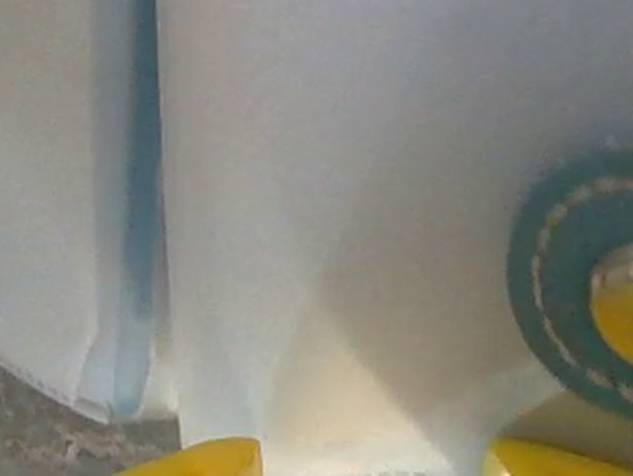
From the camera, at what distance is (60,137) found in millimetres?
101

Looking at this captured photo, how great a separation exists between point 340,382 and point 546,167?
3.3cm

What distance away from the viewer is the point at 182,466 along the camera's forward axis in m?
0.086

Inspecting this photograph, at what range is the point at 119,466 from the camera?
142 millimetres

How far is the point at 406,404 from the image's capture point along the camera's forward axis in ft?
0.282

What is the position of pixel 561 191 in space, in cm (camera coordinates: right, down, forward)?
(1.9, -0.4, 6.4)

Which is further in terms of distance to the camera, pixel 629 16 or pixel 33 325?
pixel 33 325

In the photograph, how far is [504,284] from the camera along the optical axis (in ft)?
0.246

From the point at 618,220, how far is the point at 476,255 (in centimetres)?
1.6

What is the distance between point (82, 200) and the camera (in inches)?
4.00

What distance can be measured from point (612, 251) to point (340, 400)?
1.44 inches

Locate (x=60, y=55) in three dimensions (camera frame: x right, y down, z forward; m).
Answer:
(-0.029, -0.021, 0.096)

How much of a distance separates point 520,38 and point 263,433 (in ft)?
0.171

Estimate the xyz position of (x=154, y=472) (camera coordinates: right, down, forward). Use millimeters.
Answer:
(-15, 22, 85)

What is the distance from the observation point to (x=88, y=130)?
0.098m

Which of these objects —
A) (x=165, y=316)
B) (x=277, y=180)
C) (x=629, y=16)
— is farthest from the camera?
(x=165, y=316)

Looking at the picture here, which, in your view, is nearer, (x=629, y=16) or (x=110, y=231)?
(x=629, y=16)

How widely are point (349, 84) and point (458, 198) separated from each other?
14mm

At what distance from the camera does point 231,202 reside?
0.286ft

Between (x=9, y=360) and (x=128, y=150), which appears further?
(x=9, y=360)

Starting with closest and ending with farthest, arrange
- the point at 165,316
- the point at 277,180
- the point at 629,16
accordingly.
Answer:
the point at 629,16 → the point at 277,180 → the point at 165,316

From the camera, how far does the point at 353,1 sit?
0.073 metres

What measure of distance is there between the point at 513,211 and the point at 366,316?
0.064 ft
